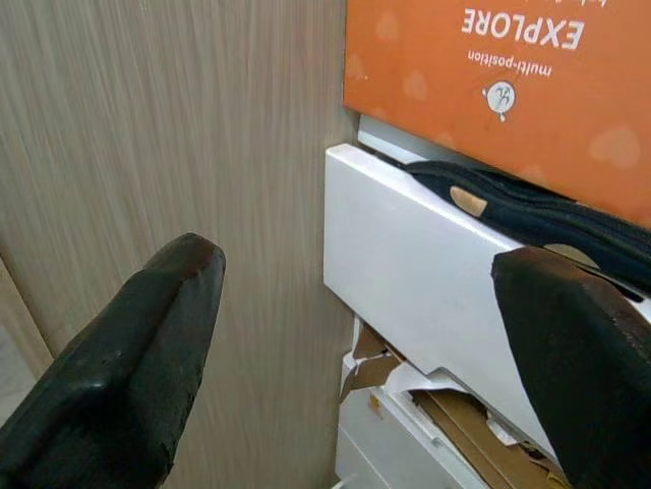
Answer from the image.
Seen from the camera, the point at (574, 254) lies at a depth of 226 millimetres.
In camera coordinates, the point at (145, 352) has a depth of 61 millimetres.
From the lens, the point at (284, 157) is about 350 millimetres away.
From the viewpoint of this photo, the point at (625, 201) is 208 millimetres away.
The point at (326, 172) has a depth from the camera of 376 millimetres.
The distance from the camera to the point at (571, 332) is 71 millimetres.
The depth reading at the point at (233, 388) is 452 millimetres.
